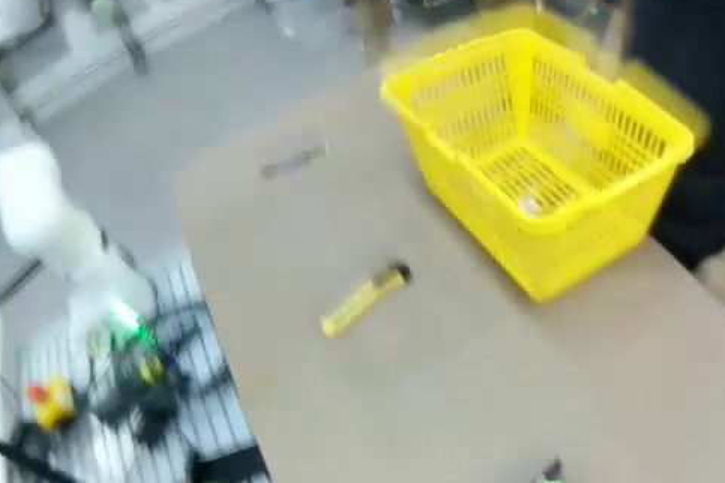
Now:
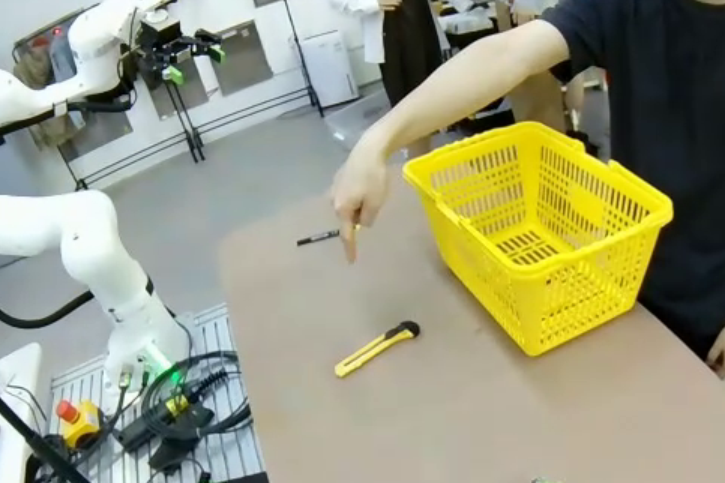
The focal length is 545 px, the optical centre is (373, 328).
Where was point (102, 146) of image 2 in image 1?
[41, 71]
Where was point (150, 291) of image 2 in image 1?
[105, 246]
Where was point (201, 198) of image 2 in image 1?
[150, 114]
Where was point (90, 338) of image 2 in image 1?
[52, 278]
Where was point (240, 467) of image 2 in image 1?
[229, 434]
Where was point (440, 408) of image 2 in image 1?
[443, 368]
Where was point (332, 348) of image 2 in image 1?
[315, 298]
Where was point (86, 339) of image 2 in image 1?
[48, 280]
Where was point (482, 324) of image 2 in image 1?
[479, 263]
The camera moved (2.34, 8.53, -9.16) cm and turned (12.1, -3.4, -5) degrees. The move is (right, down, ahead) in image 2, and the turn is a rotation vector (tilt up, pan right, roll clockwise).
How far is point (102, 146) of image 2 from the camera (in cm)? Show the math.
In image 1: (41, 71)
Lens distortion: too large to triangulate
Estimated depth ≈ 396.7 cm
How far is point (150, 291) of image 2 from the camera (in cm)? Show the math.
In image 1: (105, 246)
Lens distortion: too large to triangulate
Estimated depth ≈ 105.3 cm
